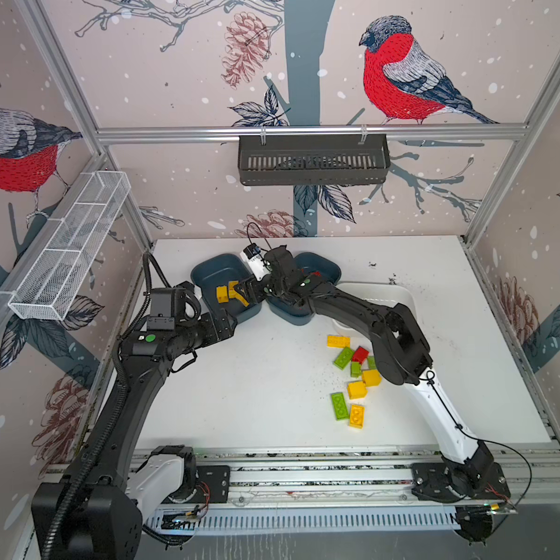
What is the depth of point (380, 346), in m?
0.609
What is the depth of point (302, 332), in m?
0.998
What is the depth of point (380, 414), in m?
0.849
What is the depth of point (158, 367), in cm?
52.6
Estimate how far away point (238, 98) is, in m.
0.925
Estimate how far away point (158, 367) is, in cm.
52.6
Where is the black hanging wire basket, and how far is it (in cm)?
(263, 160), 97.4 cm
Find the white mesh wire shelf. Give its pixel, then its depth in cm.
(70, 243), 81.0 cm
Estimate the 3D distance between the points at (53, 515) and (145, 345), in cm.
22.9
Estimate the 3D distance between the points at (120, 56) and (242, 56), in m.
0.301
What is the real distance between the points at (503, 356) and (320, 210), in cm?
72.4
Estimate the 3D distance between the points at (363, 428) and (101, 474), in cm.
60.0
